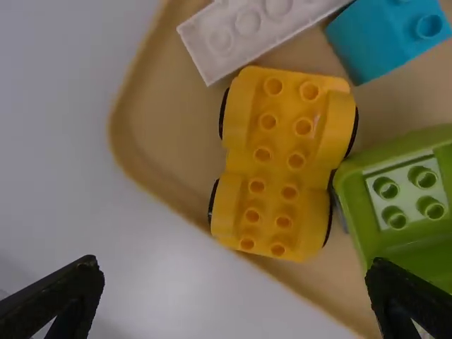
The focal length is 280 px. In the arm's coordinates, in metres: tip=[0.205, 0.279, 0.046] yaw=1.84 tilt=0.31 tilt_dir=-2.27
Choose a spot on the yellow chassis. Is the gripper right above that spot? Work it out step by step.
Yellow chassis: at (279, 166)
Where the gripper would land: (250, 220)
Offset right in the picture ~ 0.014 m
Offset up in the picture ~ 0.028 m
Picture right, in the arm's axes = (cos(yaw), sin(yaw)) = (cos(1.84), sin(1.84)) = (-0.266, 0.964)
Picture up, in the arm's axes = (-sin(yaw), cos(yaw)) = (-0.964, -0.266)
Move = offset right * picture right + offset up * picture up = 0.014 * (-0.266, 0.964) + 0.028 * (-0.964, -0.266) = (-0.031, 0.006) m
New position = tip + move = (0.205, 0.279) + (-0.031, 0.006) = (0.174, 0.285) m
Distance to move = sqrt((-0.031)**2 + 0.006**2) = 0.032 m
Lined up (within 0.02 m)? 0.032 >= 0.02, so no
